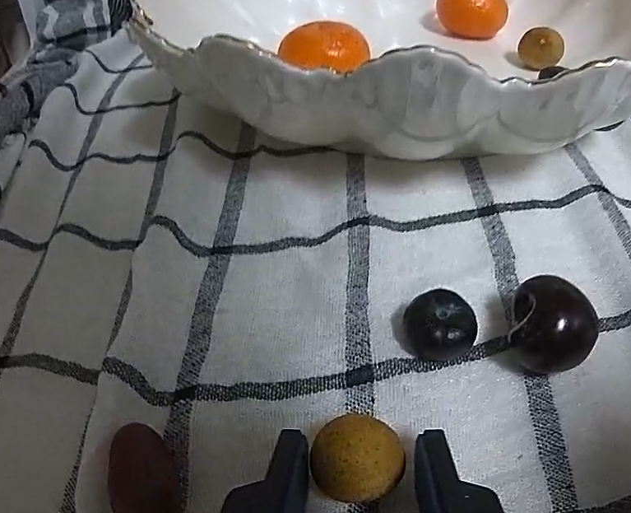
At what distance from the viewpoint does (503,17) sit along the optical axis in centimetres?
28.5

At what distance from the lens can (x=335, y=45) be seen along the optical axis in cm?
22.3

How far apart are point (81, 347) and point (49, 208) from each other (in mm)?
91

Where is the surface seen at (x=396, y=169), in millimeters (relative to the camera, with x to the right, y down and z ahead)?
(34, -37, 208)

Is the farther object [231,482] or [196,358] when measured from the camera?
[196,358]

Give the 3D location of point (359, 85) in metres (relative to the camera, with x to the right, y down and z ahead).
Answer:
(0.013, -0.052, 0.148)

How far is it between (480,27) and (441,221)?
0.176 meters

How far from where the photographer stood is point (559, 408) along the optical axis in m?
0.128

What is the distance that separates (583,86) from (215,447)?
0.512 feet

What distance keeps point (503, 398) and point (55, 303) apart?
0.160 metres

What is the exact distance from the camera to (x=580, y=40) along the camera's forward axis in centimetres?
26.3

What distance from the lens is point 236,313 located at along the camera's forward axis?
163mm

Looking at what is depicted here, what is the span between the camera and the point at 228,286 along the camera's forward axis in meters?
0.172

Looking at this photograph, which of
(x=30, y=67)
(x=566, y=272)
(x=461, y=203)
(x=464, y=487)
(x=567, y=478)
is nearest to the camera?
(x=464, y=487)

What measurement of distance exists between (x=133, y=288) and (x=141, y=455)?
0.069m

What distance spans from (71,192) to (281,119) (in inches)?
4.54

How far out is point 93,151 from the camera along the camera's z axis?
251 mm

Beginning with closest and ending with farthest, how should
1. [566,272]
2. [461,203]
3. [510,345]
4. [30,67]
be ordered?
1. [510,345]
2. [566,272]
3. [461,203]
4. [30,67]

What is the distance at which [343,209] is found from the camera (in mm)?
191

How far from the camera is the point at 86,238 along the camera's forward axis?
0.196 meters

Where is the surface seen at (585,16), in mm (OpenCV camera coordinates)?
(167, -160, 265)

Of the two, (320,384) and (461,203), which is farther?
(461,203)

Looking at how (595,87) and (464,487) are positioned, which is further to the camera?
(595,87)
